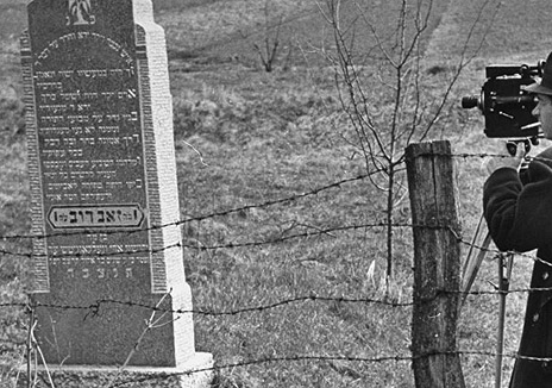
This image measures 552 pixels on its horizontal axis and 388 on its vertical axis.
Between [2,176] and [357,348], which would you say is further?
[2,176]

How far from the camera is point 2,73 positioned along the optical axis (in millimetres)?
20239

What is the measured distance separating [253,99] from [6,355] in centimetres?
968

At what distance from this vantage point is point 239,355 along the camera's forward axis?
6.55 m

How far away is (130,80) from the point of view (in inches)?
220

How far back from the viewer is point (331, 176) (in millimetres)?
12604

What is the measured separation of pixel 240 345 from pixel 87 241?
1435mm

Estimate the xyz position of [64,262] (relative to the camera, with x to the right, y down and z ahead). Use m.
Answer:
(-1.23, 0.40, 5.84)

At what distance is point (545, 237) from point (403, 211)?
21.9 feet

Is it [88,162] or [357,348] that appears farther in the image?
[357,348]

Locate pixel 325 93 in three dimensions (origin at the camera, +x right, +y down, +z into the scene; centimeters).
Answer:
(78, -159, 1606)

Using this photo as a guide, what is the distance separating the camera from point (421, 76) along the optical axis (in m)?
16.4

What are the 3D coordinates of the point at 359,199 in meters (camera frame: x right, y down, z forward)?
(0.93, 0.06, 11.18)

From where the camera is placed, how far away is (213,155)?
13.9 m

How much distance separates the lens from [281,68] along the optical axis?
62.4 feet

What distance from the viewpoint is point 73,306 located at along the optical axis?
18.7 feet

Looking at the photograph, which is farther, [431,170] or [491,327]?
[491,327]

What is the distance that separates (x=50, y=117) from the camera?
18.8 feet

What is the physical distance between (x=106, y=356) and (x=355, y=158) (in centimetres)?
764

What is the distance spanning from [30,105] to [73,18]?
559mm

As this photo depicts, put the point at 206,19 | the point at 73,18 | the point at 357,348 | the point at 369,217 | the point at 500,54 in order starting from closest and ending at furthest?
the point at 73,18 → the point at 357,348 → the point at 369,217 → the point at 500,54 → the point at 206,19

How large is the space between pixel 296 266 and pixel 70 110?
138 inches

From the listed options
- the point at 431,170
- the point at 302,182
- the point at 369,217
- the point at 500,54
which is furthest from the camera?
the point at 500,54
